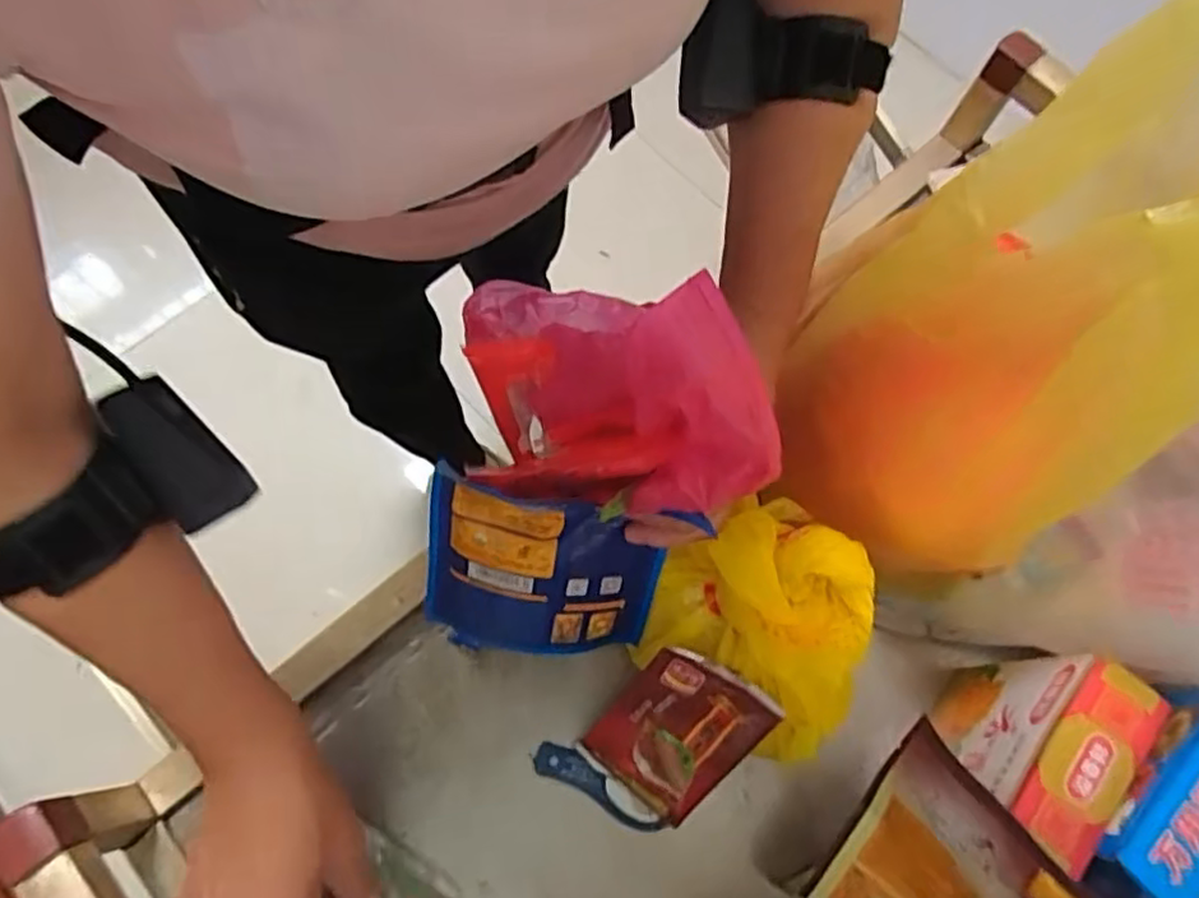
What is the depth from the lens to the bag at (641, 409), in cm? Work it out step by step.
Edge pixels: (480, 389), (768, 389)
Real span across the line of sight ≈ 13.6 cm
Span in pixels = 768 − 480 = 288 px
Focal length ≈ 760 px
Distance = focal length × real span / span in pixels = 760 × 13.6 / 288 = 35.9 cm
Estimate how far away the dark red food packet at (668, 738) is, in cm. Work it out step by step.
Edge pixels: (732, 673), (622, 785)
Real span across the line of sight ≈ 9.1 cm
Span in pixels = √((732 − 622)² + (785 − 673)²) = 157 px
Distance = focal length × real span / span in pixels = 760 × 9.1 / 157 = 44.1 cm
